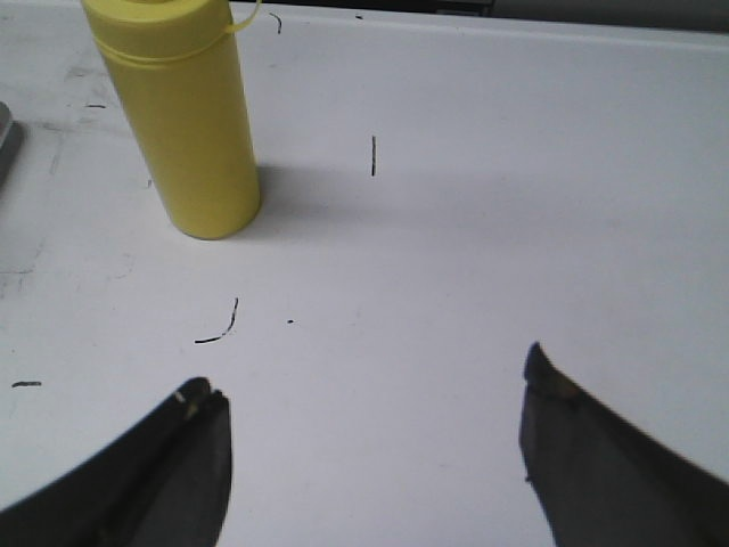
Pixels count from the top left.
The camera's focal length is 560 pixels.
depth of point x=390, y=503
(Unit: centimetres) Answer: 29.0 centimetres
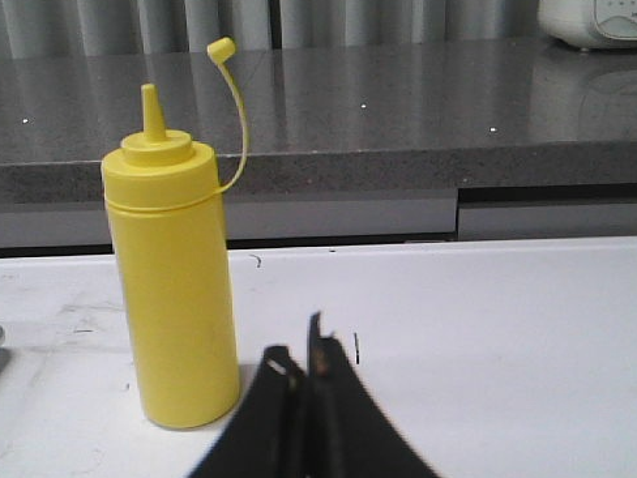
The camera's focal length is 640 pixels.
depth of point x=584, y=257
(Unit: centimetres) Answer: 57.1 centimetres
